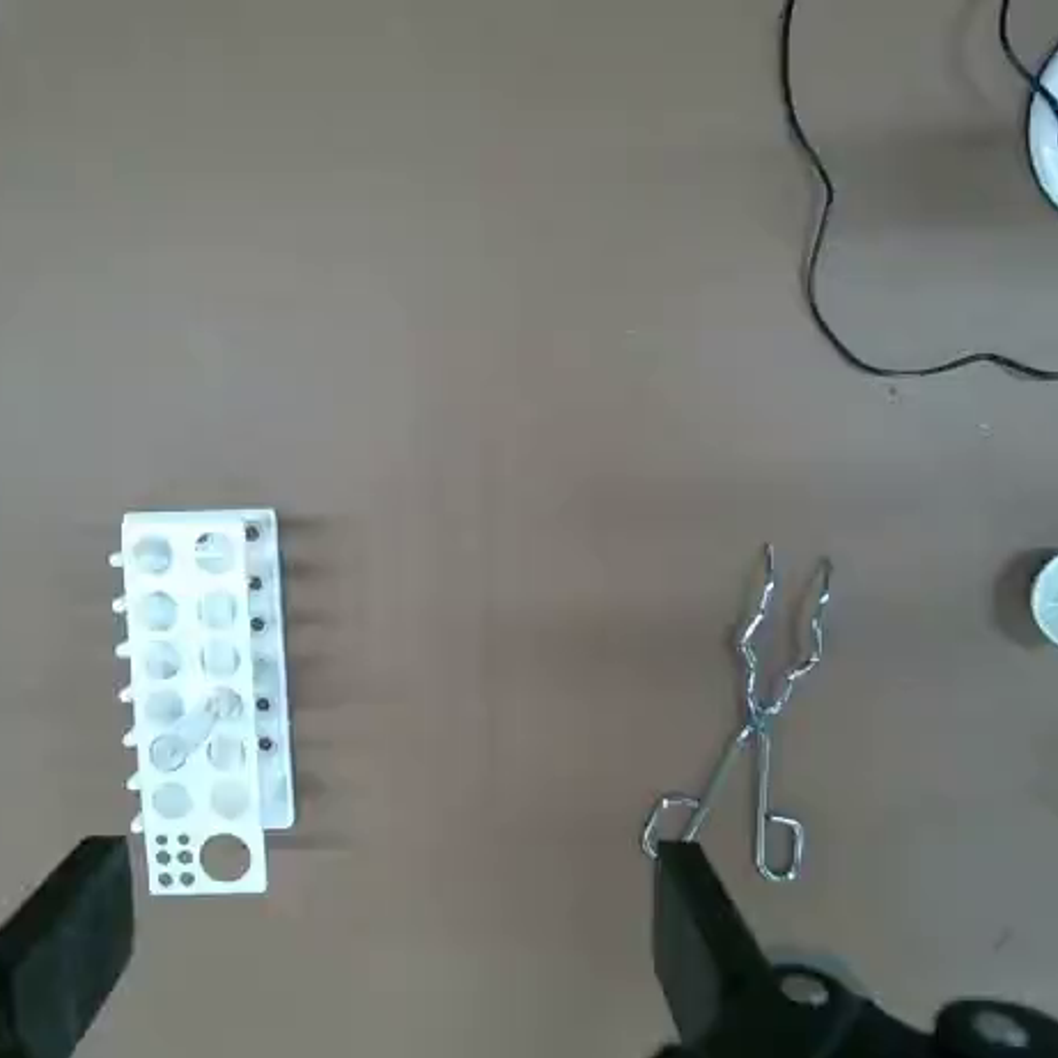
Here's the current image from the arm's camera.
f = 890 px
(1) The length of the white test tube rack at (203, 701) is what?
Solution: 22.4 centimetres
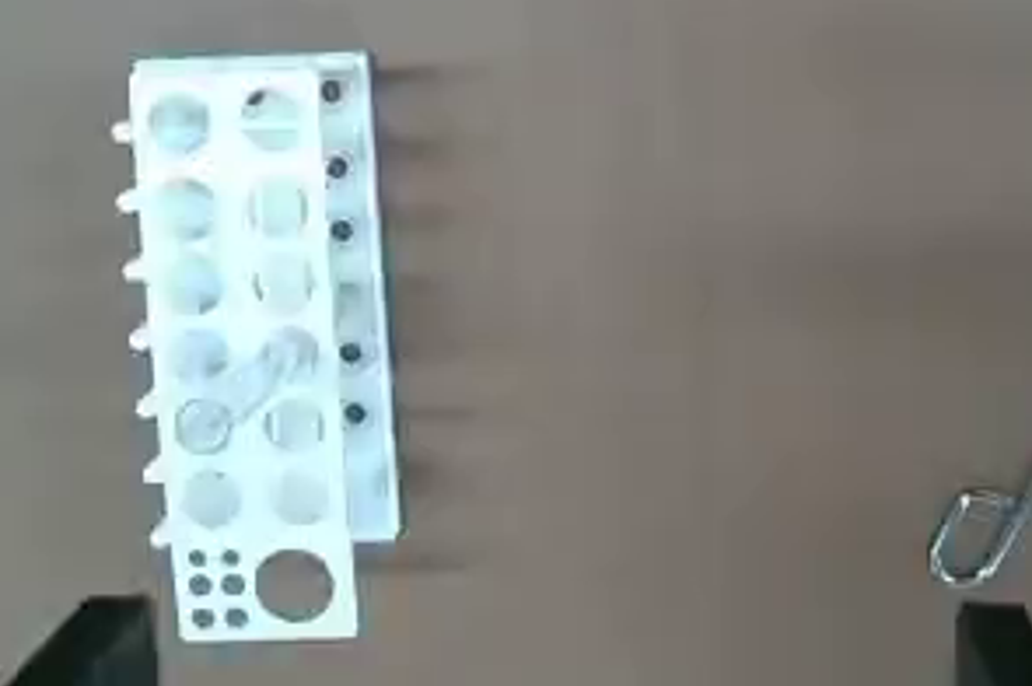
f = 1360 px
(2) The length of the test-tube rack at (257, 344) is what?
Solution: 22.3 centimetres
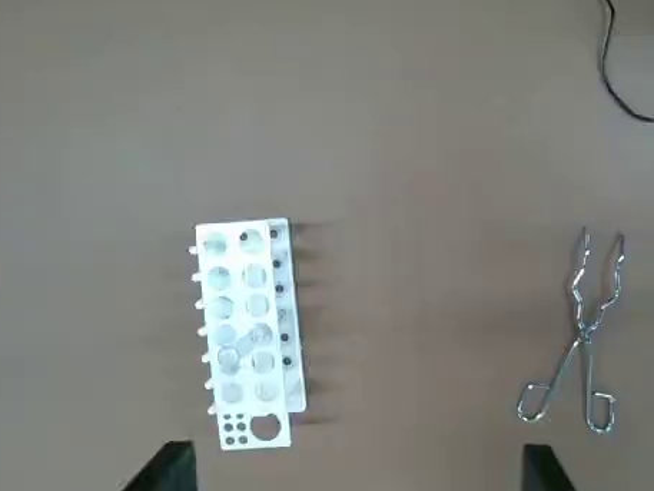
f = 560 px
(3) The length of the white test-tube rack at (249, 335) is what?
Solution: 22.0 centimetres
